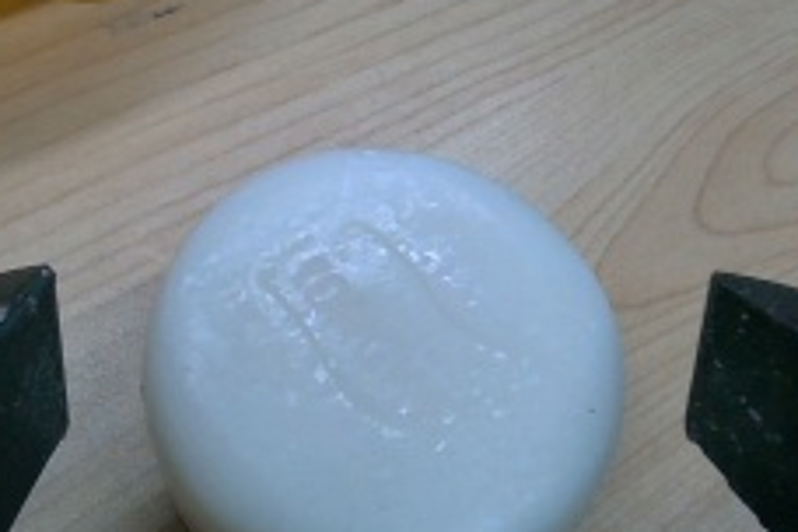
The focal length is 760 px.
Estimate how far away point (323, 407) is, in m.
0.092
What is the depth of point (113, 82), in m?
0.162
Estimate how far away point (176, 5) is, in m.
0.174
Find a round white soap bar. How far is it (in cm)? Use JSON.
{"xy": [386, 341], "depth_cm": 9.6}
